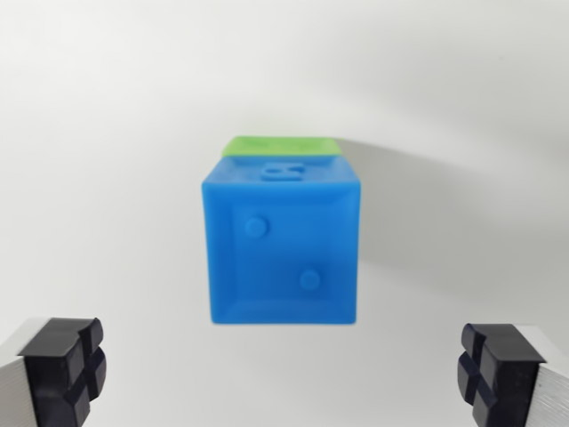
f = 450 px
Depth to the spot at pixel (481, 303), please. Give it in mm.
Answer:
Looks like 269 millimeters.
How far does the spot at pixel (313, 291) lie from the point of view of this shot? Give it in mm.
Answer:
Around 159 millimeters.
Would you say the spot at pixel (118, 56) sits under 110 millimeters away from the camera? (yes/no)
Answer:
no
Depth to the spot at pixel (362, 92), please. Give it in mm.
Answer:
Somewhere near 235 millimeters.
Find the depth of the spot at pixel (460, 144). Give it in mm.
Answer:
Depth: 243 millimeters.
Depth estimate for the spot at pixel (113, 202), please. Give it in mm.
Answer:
Estimated at 252 millimeters.
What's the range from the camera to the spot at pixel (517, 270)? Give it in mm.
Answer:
Its depth is about 263 millimeters.
